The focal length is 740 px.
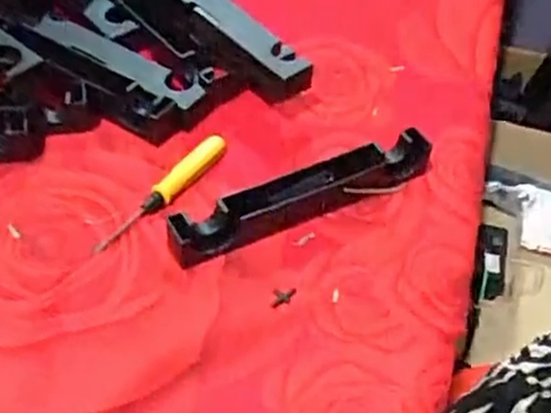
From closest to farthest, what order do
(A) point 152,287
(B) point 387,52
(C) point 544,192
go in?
(A) point 152,287
(B) point 387,52
(C) point 544,192

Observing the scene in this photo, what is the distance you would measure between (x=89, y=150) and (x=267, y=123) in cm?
13.6

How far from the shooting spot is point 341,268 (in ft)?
1.60

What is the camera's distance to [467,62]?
668 millimetres

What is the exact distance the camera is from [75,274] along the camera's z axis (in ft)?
1.50

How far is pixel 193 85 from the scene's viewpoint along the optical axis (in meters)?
0.56

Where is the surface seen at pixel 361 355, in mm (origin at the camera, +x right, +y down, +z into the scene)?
(52, 89, 440)

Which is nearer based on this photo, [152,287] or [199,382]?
[199,382]

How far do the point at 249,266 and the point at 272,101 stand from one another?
155 mm

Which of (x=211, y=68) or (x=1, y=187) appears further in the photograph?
(x=211, y=68)

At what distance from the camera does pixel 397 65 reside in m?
0.65

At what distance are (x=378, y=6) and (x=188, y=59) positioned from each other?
21.5cm

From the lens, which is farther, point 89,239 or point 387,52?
point 387,52

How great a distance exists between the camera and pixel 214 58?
0.57 meters

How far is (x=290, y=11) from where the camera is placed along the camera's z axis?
2.124 feet

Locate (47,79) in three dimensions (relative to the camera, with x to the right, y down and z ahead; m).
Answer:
(-0.165, -0.092, 0.538)

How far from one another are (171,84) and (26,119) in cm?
11.1

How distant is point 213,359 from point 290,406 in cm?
5.1

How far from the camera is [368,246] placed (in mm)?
503

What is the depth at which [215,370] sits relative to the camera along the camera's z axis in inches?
16.42

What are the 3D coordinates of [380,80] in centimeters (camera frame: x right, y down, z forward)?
(9.1, -10.8, 63.2)

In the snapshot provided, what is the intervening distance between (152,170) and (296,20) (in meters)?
0.20

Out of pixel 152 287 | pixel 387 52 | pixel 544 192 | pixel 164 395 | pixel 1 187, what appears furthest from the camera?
pixel 544 192
